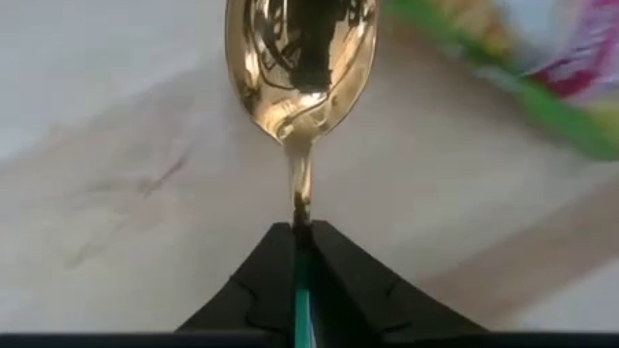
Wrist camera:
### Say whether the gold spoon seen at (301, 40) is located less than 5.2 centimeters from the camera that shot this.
no

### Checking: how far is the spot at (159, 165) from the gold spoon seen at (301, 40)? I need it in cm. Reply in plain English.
The distance is about 7.6 centimeters.

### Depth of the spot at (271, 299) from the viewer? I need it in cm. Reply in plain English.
It's about 6.7 centimeters away.

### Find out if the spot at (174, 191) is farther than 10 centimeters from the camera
yes

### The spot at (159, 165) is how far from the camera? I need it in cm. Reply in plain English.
Roughly 14.8 centimeters from the viewpoint.

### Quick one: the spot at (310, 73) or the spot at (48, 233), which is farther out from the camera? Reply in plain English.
The spot at (48, 233), by depth.

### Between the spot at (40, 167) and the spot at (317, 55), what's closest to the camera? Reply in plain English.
The spot at (317, 55) is closer to the camera.

